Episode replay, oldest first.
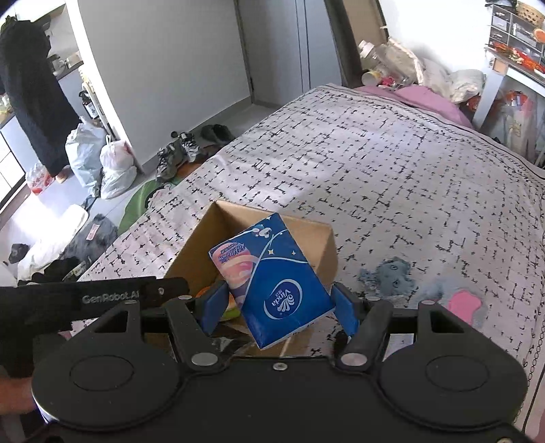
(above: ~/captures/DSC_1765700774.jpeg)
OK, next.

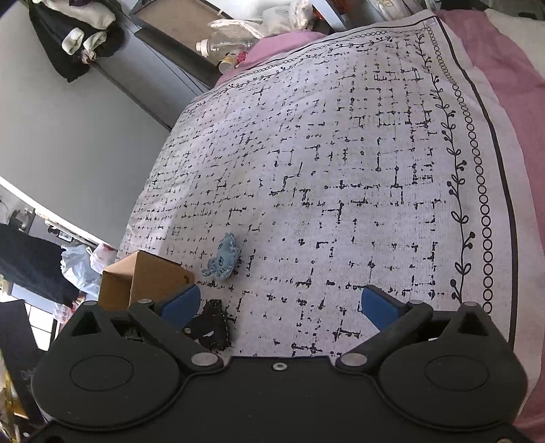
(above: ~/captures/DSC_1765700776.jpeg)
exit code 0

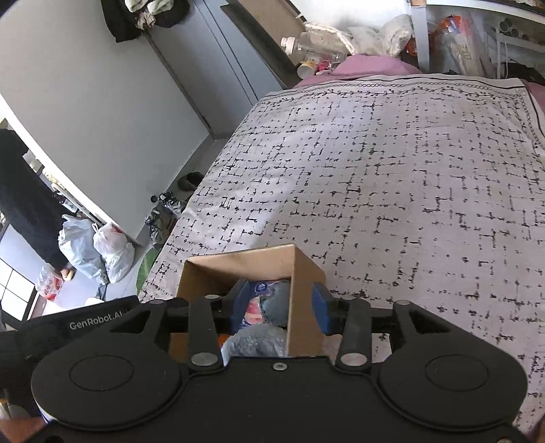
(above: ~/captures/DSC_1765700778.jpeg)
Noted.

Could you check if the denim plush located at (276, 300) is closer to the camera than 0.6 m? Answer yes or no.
Yes

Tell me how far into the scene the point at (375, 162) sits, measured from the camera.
0.389 m

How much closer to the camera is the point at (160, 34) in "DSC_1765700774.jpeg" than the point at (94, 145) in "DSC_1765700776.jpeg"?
0.259 m

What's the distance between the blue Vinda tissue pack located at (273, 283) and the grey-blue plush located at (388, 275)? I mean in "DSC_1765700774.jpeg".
0.214 m

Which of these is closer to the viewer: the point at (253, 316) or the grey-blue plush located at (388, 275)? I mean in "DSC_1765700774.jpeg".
The point at (253, 316)

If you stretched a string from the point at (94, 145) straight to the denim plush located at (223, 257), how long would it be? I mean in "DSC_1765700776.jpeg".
1.479 m

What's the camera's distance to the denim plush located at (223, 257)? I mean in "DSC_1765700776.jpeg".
0.294 m

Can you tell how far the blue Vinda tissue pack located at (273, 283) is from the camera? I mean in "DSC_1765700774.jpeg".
0.129 m

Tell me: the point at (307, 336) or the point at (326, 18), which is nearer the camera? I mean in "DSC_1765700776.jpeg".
The point at (307, 336)

